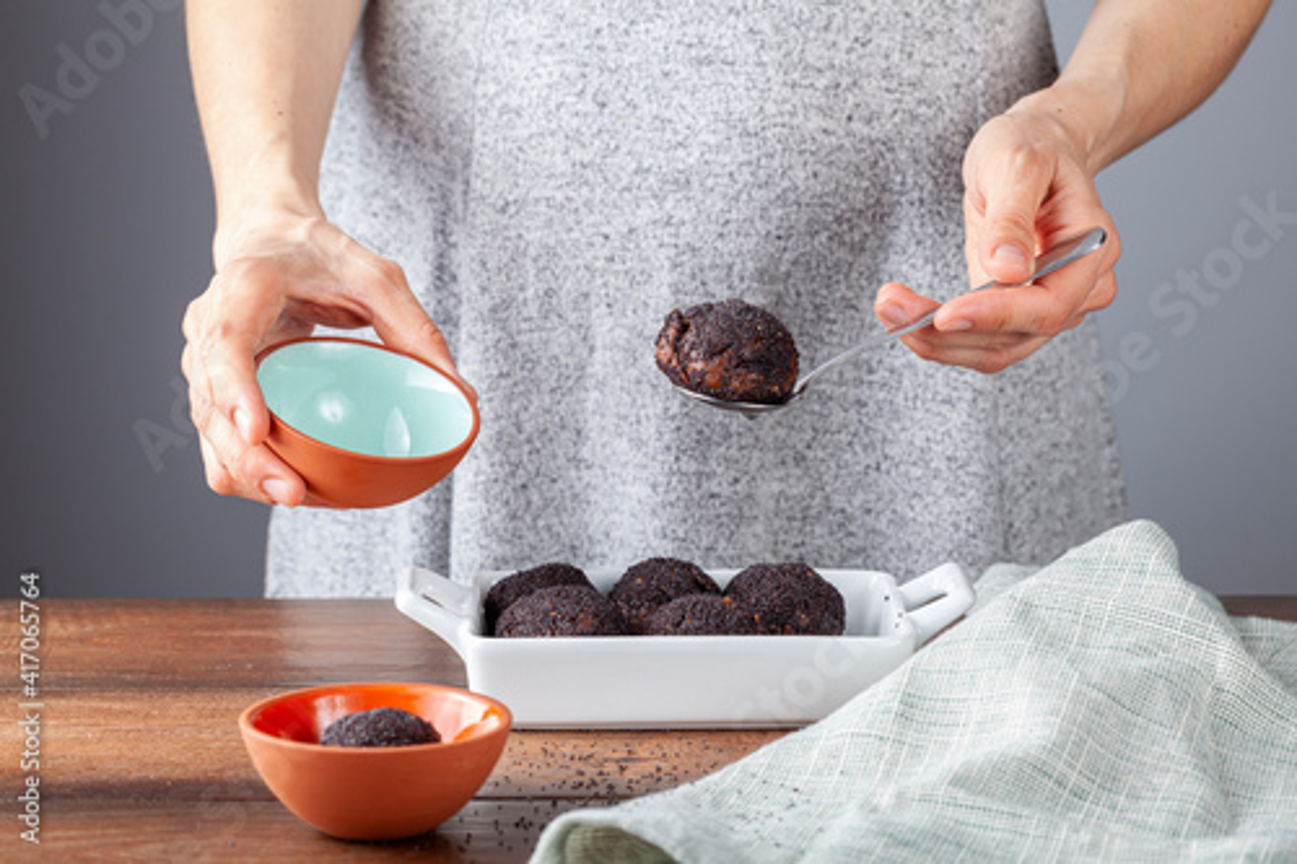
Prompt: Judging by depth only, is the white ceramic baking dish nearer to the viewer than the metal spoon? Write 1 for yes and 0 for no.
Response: 1

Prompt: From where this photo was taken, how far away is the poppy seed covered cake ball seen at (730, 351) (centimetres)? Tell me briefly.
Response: The poppy seed covered cake ball seen at (730, 351) sits about 104.8 centimetres away.

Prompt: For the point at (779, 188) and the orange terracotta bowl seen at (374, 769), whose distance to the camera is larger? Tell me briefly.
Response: Farther: the point at (779, 188)

